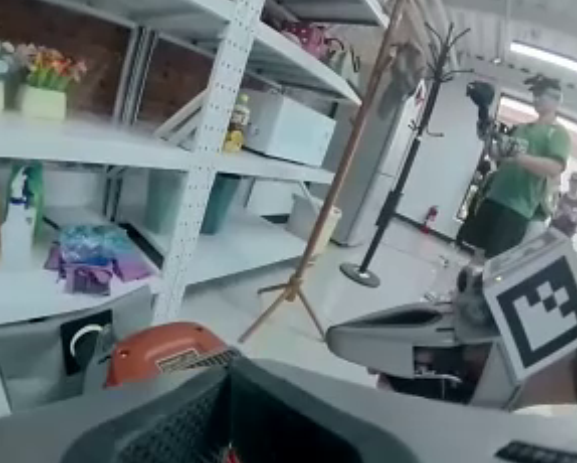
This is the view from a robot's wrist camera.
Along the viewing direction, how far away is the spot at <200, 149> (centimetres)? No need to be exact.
about 82cm
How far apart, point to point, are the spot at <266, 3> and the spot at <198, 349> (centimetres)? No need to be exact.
about 177cm
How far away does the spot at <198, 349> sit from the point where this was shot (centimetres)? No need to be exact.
about 40cm
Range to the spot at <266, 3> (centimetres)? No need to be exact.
about 145cm
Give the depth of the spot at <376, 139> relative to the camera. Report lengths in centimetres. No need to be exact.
about 233cm
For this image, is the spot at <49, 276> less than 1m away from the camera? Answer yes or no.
yes
